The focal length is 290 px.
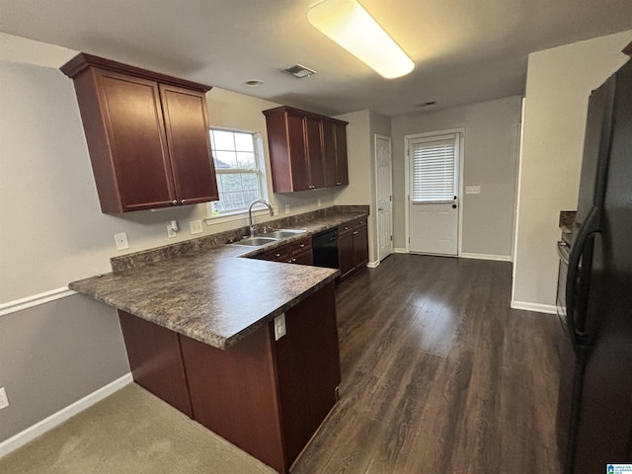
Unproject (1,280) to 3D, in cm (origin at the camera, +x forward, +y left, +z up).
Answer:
(167, 183, -26)

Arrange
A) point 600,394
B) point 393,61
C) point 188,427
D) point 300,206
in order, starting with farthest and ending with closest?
point 300,206, point 393,61, point 188,427, point 600,394

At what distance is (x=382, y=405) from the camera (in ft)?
6.03

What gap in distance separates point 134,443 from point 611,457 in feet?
7.16

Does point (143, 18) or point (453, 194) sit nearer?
point (143, 18)

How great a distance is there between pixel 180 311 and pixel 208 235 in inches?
62.9

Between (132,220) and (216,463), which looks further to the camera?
(132,220)

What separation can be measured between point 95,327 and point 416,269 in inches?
156

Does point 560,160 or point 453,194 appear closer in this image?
point 560,160

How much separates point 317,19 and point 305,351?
1.80 meters

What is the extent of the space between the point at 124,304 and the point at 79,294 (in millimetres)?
777

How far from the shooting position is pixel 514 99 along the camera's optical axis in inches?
163

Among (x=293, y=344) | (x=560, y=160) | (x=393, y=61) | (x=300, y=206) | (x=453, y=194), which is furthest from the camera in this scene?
(x=453, y=194)

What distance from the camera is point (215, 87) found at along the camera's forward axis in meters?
2.88

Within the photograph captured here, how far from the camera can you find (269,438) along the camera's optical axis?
1.43 meters

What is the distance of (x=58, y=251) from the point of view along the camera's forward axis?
1.88 metres

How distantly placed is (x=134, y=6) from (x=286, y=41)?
0.93 m

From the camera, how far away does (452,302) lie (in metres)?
3.21

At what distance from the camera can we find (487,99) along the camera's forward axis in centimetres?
418

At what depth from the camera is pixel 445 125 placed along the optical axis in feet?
15.3

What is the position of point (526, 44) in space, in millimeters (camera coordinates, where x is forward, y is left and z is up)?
(2359, -1733, 1579)

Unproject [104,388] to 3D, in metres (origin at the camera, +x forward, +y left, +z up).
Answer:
(2.10, 1.55, -1.11)

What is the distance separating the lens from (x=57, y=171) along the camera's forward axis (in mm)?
1859
